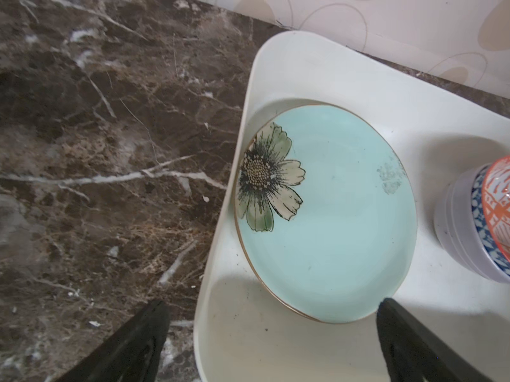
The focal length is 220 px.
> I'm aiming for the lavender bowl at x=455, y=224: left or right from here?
Hmm, right.
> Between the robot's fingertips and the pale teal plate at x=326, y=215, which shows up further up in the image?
The pale teal plate at x=326, y=215 is further up in the image.
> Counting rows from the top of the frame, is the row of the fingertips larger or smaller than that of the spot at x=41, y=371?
The row number is smaller for the fingertips.
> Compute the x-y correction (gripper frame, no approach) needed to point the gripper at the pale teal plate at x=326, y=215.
Shift 0.058 m to the right and 0.032 m down.
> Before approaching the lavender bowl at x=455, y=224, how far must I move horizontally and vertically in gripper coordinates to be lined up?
The alignment correction needed for the lavender bowl at x=455, y=224 in the gripper's own frame is 0.184 m to the right and 0.035 m down.
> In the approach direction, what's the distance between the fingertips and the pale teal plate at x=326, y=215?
Estimated 0.124 m.
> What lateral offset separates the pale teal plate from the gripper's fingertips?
0.058 m to the right, more or less.
